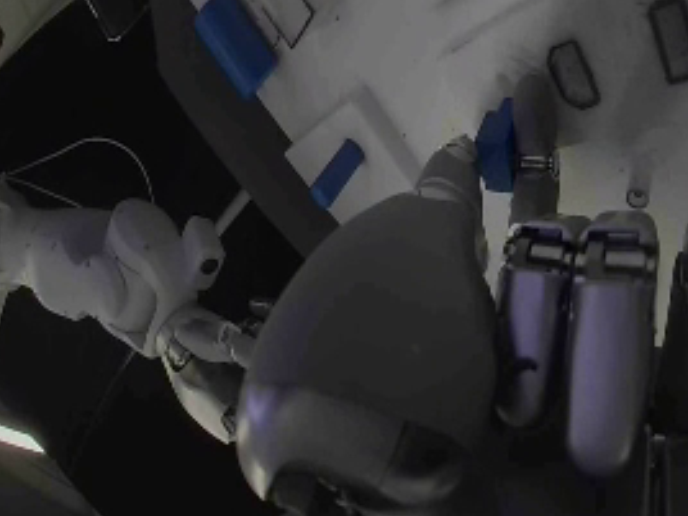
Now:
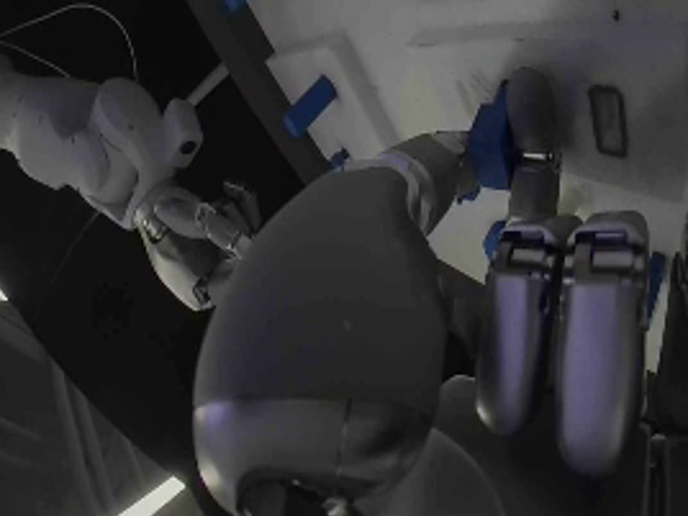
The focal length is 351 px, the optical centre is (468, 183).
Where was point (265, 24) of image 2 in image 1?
[279, 115]
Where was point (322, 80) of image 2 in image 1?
[346, 145]
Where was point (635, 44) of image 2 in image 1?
out of view
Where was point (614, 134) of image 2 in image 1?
[683, 54]
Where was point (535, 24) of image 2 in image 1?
out of view
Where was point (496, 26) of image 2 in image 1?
out of view
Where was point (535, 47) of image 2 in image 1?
out of view
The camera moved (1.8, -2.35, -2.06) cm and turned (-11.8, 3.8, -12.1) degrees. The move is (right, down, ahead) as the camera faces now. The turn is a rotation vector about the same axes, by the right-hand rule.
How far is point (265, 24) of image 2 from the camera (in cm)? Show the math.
Same point in image 1: (279, 115)
Lens distortion: too large to triangulate
Estimated depth ≈ 26.6 cm
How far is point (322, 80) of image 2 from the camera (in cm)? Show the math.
Same point in image 1: (346, 145)
Lens distortion: too large to triangulate
Estimated depth ≈ 21.6 cm
